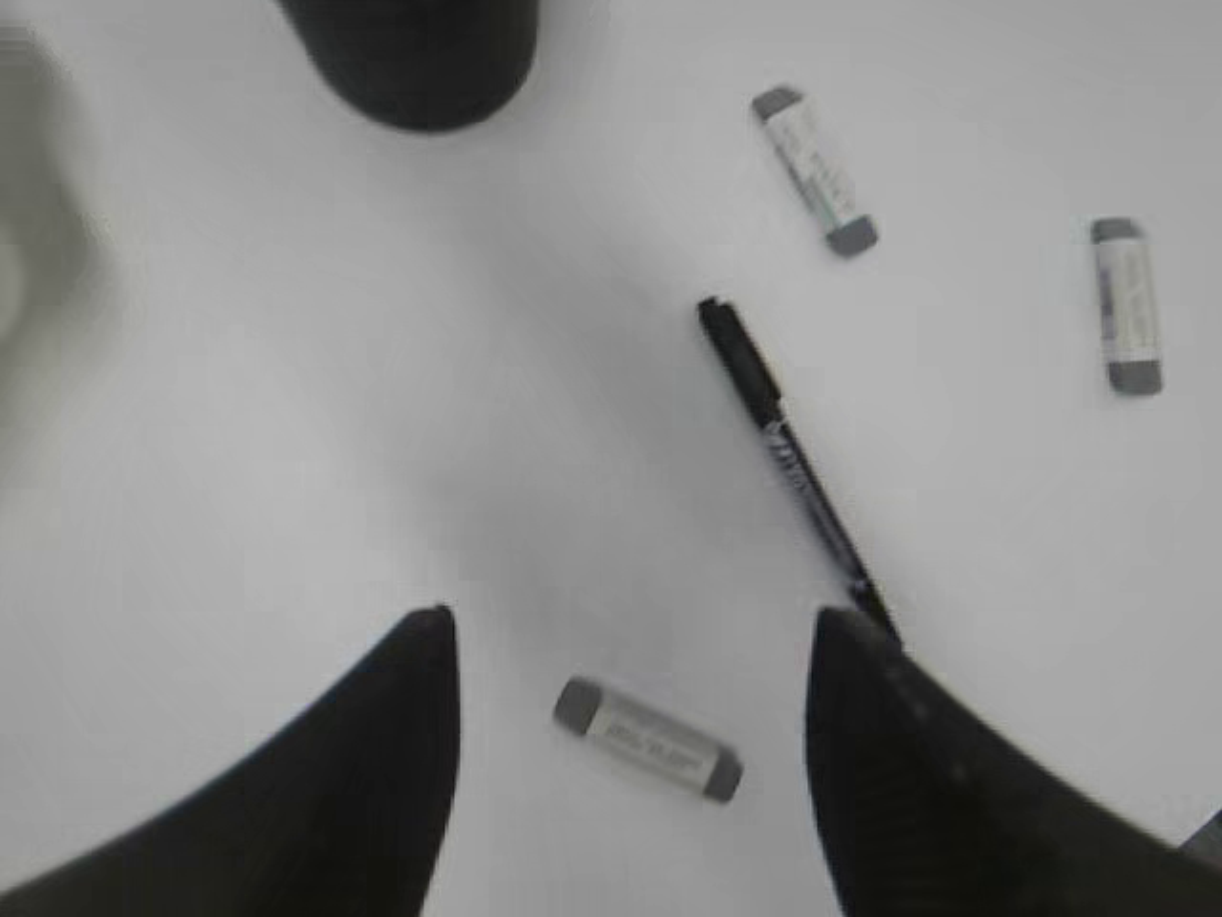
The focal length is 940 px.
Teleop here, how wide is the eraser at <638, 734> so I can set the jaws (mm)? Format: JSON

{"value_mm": 17}

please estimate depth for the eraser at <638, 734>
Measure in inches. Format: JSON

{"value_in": 12.4}

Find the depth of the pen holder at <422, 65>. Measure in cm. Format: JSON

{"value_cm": 26.1}

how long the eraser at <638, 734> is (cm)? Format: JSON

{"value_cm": 6.6}

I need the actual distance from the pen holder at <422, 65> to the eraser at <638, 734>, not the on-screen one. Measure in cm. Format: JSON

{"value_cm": 21.8}

